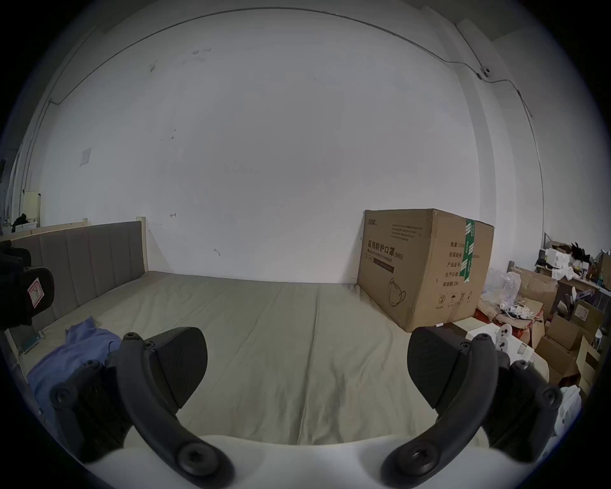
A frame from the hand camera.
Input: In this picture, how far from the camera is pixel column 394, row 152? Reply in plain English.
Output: The distance from the camera to pixel column 394, row 152 is 106.4 centimetres.
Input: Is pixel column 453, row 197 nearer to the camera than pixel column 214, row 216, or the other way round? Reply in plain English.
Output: Comparing pixel column 214, row 216 with pixel column 453, row 197, the nearer to the camera is pixel column 214, row 216.
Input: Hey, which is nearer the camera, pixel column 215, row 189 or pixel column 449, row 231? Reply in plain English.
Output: Between pixel column 215, row 189 and pixel column 449, row 231, the lens is nearest to pixel column 449, row 231.
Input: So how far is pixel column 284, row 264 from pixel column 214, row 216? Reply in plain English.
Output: Measured in 3D, the distance from pixel column 284, row 264 to pixel column 214, row 216 is 52.7 centimetres.
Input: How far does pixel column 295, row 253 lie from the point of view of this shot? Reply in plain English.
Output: In this image, the depth of pixel column 295, row 253 is roughly 111.3 centimetres.
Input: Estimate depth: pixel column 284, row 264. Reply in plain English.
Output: Relative to the camera, pixel column 284, row 264 sits at a depth of 111.4 centimetres.
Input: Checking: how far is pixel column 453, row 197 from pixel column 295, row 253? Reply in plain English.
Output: Pixel column 295, row 253 lies at a distance from pixel column 453, row 197 of about 142.8 centimetres.
